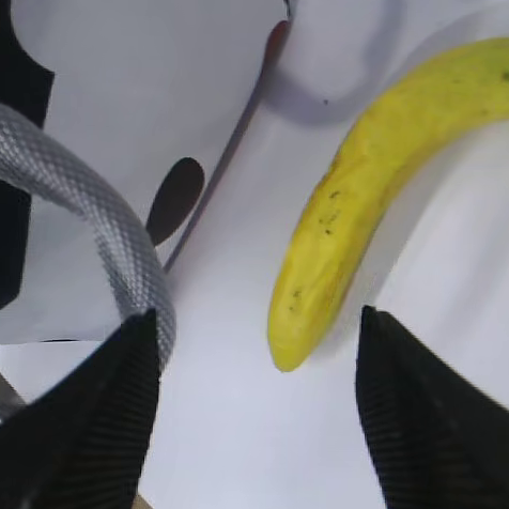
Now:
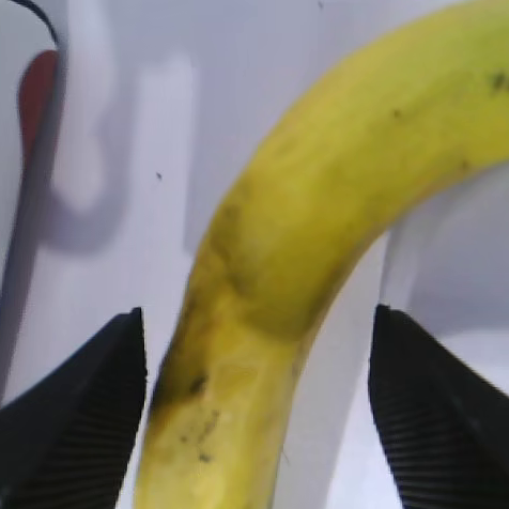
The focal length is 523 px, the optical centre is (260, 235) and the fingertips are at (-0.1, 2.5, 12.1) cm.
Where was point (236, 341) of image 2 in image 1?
[355, 180]
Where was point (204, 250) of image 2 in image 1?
[349, 137]
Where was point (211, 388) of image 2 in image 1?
[339, 198]
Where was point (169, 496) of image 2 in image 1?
[306, 249]
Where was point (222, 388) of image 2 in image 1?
[345, 200]
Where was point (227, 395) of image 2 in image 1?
[346, 203]
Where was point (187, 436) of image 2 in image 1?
[322, 220]
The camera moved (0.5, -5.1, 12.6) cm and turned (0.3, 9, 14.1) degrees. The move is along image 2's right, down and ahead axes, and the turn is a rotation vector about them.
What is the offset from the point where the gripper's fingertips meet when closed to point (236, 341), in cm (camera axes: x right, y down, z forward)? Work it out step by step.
Same point in image 1: (355, 180)
Lens distortion: small
Without the rotation = (355, 180) rotated by (-0.3, -9, -14.1) degrees = (257, 172)
Disparity in y = 172 - 341 = -169 px
Pixels from centre = 172 - 235 = -63 px
Depth = (focal length * move down - pixels from centre * move ahead) / disparity = (523 * (-5.1) - (-63) * 12.6) / (-169) = (-2667.3 - (-793.8)) / (-169) = -1873.5 / (-169) = 11.1 cm
Right of the camera = (x - centre x) * depth / focal length = (236 - 260) * 11.1 / 523 = -0.5 cm
Down from the camera = (y - centre y) * depth / focal length = (341 - 235) * 11.1 / 523 = 2.2 cm
Offset = (right, down, depth) - fingertips = (-0.5, 2.2, 11.1) - (-0.1, 2.5, 12.1) = (-0.4, -0.3, -1.0) cm
Between the fingers? yes
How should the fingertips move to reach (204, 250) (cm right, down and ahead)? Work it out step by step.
Same point in image 1: (349, 137)
Lens distortion: small
Without the rotation = (349, 137) rotated by (-0.3, -9, -14.1) degrees = (241, 132)
Disparity in y = 132 - 250 = -118 px
Pixels from centre = 132 - 235 = -103 px
Depth = (focal length * move down - pixels from centre * move ahead) / disparity = (523 * (-5.1) - (-103) * 12.6) / (-118) = (-2667.3 - (-1297.8)) / (-118) = -1369.5 / (-118) = 11.6 cm
Right of the camera = (x - centre x) * depth / focal length = (204 - 260) * 11.6 / 523 = -1.2 cm
Down from the camera = (y - centre y) * depth / focal length = (250 - 235) * 11.6 / 523 = 0.3 cm
Offset = (right, down, depth) - fingertips = (-1.2, 0.3, 11.6) - (-0.1, 2.5, 12.1) = (-1.1, -2.2, -0.5) cm
Between the fingers? no
